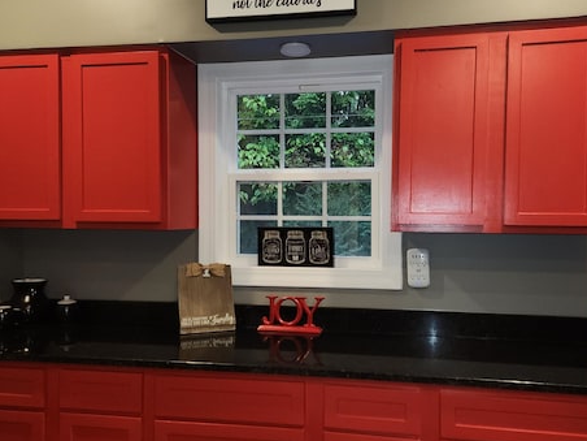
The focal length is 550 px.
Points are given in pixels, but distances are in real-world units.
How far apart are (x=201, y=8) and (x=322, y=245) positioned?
3.66 ft

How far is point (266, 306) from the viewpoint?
8.36 ft

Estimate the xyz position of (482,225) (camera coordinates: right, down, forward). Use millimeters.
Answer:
(715, 20, 2065)

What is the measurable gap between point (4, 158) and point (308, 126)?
4.42 ft

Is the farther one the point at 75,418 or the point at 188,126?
the point at 188,126

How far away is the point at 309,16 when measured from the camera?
213cm

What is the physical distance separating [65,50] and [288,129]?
1020 mm

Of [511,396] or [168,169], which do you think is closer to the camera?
[511,396]

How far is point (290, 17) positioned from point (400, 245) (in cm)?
106

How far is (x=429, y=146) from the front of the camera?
2.08 meters

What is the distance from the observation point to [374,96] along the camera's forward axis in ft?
8.34

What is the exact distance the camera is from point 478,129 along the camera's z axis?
2047 millimetres

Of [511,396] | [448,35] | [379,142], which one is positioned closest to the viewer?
[511,396]

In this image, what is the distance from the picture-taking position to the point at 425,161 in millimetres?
2086

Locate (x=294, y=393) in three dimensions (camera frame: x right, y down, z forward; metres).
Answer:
(0.00, 0.60, 1.90)

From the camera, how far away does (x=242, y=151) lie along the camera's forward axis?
8.86 feet

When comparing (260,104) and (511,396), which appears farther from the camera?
(260,104)

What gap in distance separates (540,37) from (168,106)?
1.47m

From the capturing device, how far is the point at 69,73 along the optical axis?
2364 millimetres

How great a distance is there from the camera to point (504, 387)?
1.73m

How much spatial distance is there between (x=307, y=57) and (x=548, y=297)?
1.48 metres

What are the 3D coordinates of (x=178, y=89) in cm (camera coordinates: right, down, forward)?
(-50, -57, 243)

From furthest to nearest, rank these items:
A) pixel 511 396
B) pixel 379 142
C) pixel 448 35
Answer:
pixel 379 142 > pixel 448 35 > pixel 511 396
